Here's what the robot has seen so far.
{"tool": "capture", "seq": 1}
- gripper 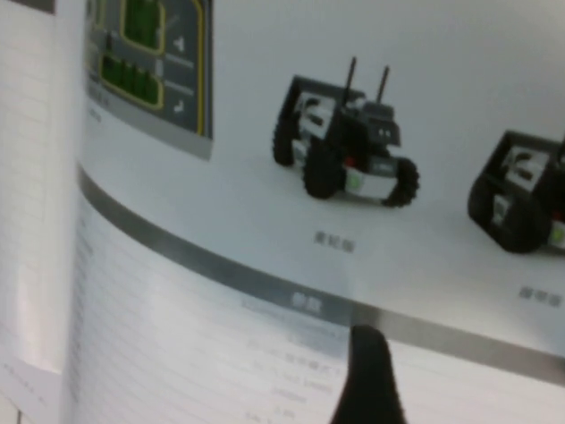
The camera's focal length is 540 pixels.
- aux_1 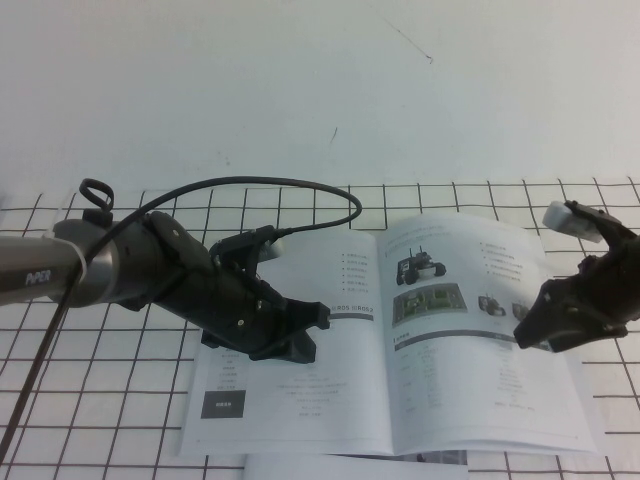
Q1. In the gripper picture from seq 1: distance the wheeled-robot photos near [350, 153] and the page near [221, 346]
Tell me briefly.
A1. Best guess: 2.5 in.

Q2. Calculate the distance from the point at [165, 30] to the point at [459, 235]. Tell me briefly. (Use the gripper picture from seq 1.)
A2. approx 3.1 in

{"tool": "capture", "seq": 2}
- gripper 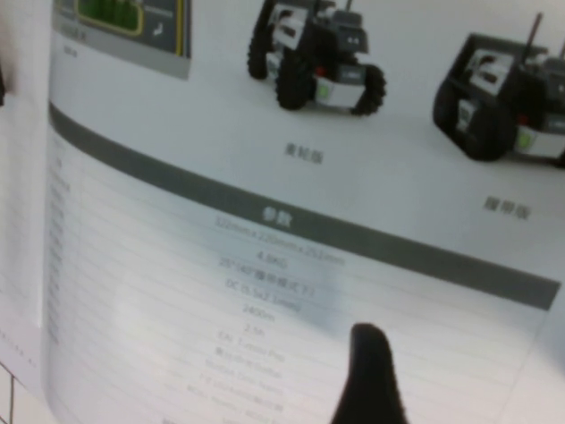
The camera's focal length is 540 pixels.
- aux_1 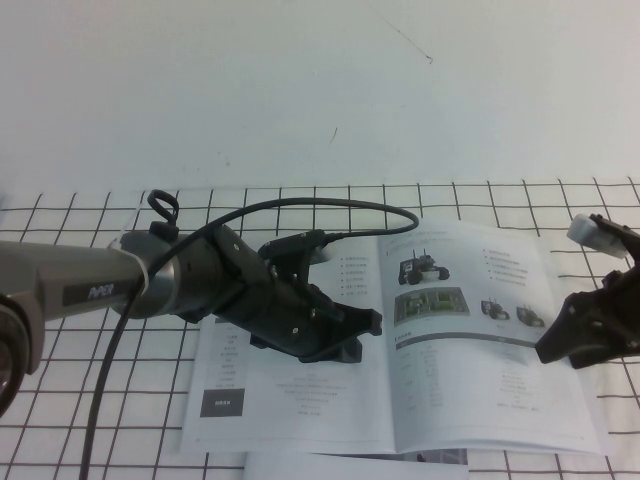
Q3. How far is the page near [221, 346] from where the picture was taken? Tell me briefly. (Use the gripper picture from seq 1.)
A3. The depth is 5.7 in.

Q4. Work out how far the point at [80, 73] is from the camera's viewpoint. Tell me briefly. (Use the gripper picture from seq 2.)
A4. Its depth is about 5.9 in.

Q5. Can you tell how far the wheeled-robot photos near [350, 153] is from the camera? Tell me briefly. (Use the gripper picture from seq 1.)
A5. 4.5 in, roughly.

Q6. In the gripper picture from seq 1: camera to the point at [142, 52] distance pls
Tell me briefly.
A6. That's 5.1 in.

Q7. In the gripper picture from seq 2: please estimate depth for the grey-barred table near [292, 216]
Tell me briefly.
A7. 5.1 in from the camera.

